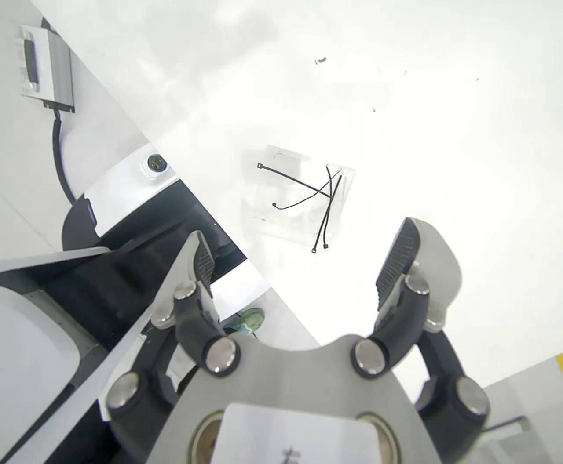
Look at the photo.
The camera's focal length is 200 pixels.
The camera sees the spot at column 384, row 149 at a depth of 23 centimeters.
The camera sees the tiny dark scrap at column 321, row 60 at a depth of 21 centimeters.
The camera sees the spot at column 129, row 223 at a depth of 59 centimeters.
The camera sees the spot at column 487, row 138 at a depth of 22 centimeters.
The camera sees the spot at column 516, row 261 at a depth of 26 centimeters.
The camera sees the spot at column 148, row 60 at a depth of 21 centimeters.
